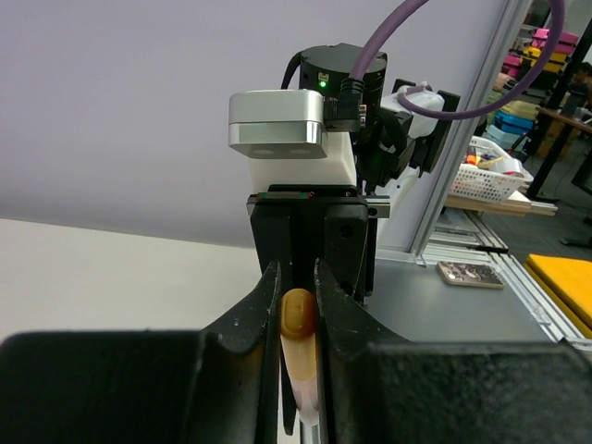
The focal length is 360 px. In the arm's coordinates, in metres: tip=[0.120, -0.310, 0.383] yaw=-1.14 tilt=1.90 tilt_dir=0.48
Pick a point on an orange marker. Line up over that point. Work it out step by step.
Orange marker: at (299, 338)
Where the gripper would land: below the picture
Offset right in the picture: about 0.002 m
Offset up in the picture: about -0.029 m (as if seen from straight overhead; perspective puts the point's pixel above the landing spot)
Picture right, in the arm's axes = (cos(yaw), sin(yaw)) = (cos(-1.14), sin(-1.14)) = (0.418, -0.909)
Picture up, in the arm's axes = (-sin(yaw), cos(yaw)) = (0.909, 0.418)
Move = offset right * picture right + offset up * picture up = 0.002 * (0.418, -0.909) + (-0.029) * (0.909, 0.418) = (-0.026, -0.014) m
Goal = tip + move = (0.120, -0.310) + (-0.026, -0.014) = (0.094, -0.324) m
Distance to move = sqrt((-0.026)^2 + (-0.014)^2) = 0.030 m
Lined up before the move (within 0.02 m)? 0.030 >= 0.02, so no
